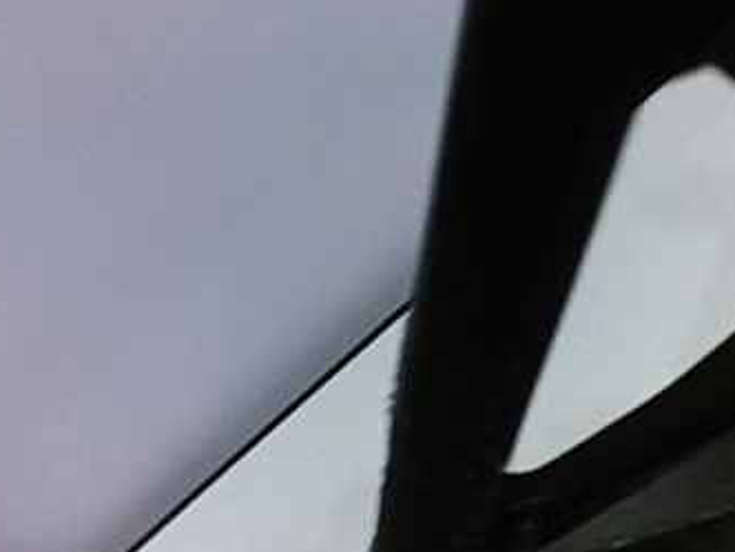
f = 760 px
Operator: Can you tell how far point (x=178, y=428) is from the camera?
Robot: 64 centimeters
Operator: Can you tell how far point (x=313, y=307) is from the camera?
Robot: 66 centimeters
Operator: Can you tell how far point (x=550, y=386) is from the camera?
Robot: 50 centimeters
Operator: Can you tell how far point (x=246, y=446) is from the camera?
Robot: 67 centimeters
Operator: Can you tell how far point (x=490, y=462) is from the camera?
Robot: 6 centimeters
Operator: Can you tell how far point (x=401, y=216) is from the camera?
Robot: 67 centimeters
